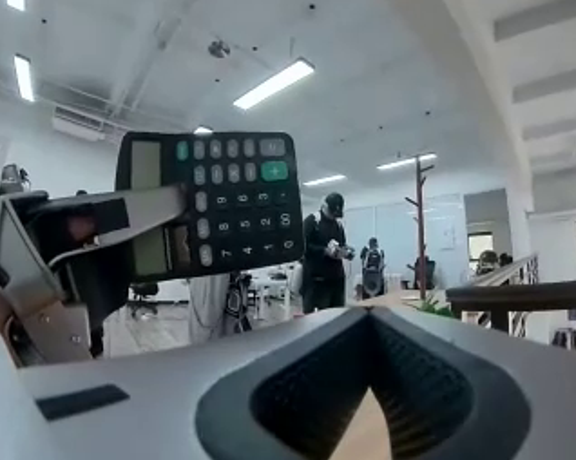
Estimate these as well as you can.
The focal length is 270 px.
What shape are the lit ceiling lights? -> They are long, thin rectangles.
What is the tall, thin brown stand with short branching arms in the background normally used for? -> Hanging coats and hats
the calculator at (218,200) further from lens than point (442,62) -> No.
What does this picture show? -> A gripper holds up a black calculator in a bright, white-walled indoor space, with a person in dark clothes and a cap standing in the background.
